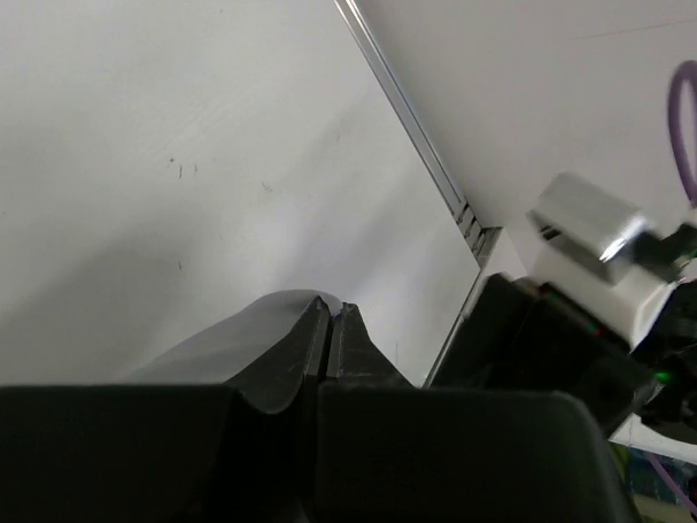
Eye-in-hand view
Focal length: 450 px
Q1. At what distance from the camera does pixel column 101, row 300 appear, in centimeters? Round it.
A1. The camera sees pixel column 101, row 300 at a depth of 34 centimeters.

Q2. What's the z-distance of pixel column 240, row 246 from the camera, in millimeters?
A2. The depth of pixel column 240, row 246 is 422 millimeters.

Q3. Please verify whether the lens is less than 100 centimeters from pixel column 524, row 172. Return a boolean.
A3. true

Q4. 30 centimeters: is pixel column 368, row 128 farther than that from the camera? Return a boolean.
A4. true

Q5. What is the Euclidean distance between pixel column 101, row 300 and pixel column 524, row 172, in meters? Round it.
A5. The segment joining pixel column 101, row 300 and pixel column 524, row 172 has a length of 0.57 meters.

